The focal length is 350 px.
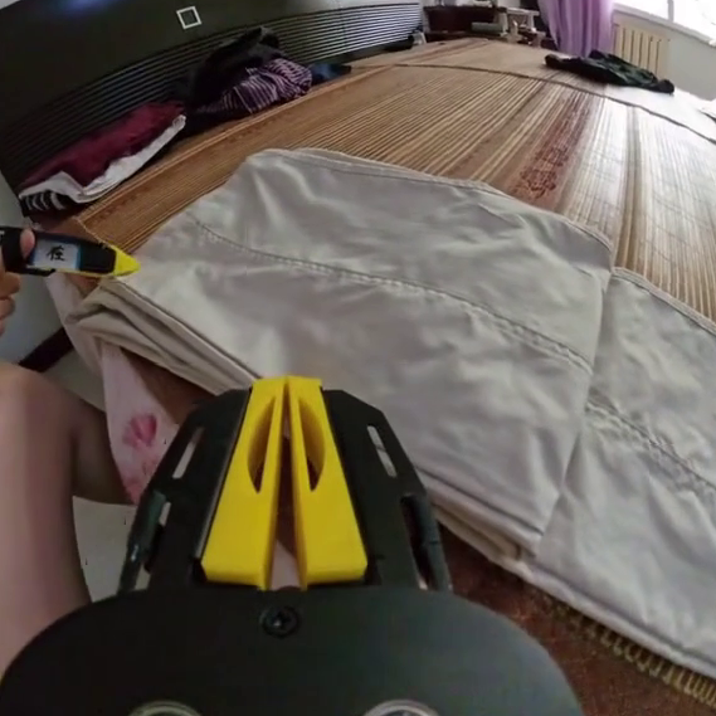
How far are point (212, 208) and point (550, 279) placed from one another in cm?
35.9

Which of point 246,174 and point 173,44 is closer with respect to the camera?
point 246,174

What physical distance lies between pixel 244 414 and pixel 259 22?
5.093 feet

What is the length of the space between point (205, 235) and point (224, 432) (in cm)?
32.0

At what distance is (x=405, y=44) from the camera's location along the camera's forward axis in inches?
58.31

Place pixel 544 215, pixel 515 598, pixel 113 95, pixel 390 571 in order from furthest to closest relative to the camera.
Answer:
pixel 113 95 → pixel 544 215 → pixel 515 598 → pixel 390 571

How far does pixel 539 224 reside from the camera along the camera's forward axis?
28.6cm

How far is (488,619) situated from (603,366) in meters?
0.253

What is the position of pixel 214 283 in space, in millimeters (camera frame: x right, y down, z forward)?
(-127, -67, 294)

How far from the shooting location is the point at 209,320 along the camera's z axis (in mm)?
265

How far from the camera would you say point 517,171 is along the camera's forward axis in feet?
1.404

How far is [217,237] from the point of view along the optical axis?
1.102 feet

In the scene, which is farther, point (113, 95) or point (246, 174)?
point (113, 95)

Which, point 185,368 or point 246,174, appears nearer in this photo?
point 185,368

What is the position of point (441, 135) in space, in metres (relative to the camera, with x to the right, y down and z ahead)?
(0.153, -0.362, 0.519)

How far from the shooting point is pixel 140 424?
274 mm

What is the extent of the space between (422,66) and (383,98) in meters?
0.406

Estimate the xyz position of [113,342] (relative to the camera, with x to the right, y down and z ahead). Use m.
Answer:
(-0.246, -0.014, 0.302)

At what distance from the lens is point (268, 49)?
789 millimetres

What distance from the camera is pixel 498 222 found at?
0.292 meters

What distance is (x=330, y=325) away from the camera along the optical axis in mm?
254

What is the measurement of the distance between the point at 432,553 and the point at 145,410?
0.289 metres

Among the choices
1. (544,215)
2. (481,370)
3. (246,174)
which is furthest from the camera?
(246,174)
